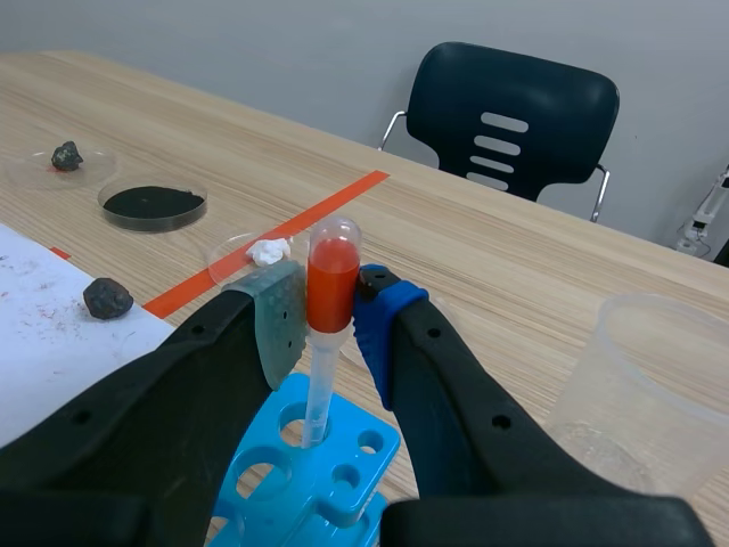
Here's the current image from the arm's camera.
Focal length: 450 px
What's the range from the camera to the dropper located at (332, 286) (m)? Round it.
0.11 metres
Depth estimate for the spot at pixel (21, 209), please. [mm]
366 millimetres
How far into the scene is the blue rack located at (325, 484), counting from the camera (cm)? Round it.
14 centimetres
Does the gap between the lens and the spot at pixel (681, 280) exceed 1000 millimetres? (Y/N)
N
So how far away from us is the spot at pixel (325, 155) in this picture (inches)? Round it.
22 inches
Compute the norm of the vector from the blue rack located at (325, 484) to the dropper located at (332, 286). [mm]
70 millimetres
